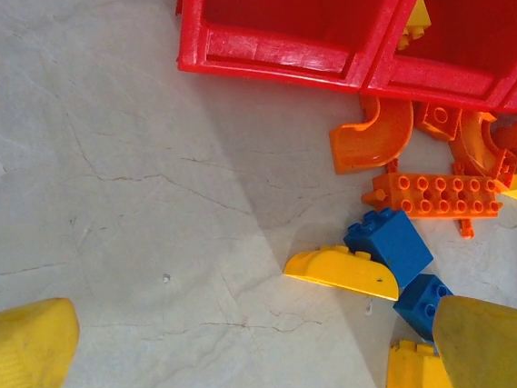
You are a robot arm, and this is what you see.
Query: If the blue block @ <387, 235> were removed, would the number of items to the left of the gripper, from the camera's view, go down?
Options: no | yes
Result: no
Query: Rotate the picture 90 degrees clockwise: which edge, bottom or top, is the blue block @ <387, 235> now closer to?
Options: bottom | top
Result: bottom
